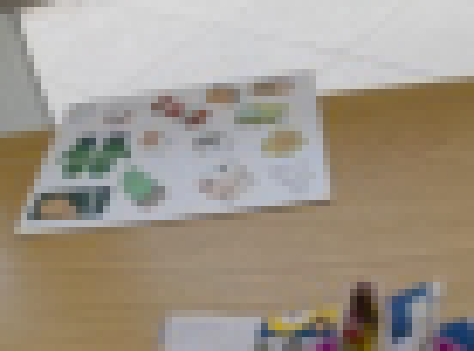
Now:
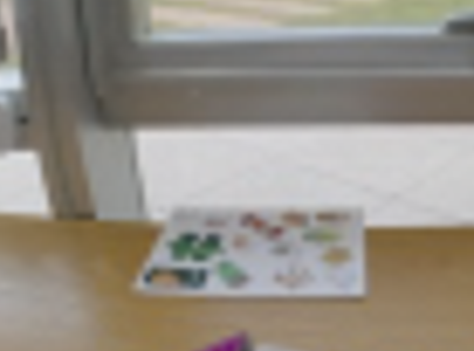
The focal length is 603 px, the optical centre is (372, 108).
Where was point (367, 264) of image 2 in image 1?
[327, 150]
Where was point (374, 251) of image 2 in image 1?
[335, 128]
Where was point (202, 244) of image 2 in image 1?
[102, 149]
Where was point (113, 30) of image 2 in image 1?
out of view
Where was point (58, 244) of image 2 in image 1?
out of view
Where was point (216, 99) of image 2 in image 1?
out of view
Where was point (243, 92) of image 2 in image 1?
out of view
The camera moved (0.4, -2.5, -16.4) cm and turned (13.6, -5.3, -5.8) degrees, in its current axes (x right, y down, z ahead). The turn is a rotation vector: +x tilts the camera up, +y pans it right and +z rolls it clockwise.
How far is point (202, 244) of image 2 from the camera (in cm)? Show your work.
Same point in image 1: (102, 149)
Lens distortion: too large to triangulate
Depth by eye ≈ 57.2 cm
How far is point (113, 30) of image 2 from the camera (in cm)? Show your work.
Same point in image 1: out of view, so can't triangulate
Depth by eye ≈ 62.1 cm
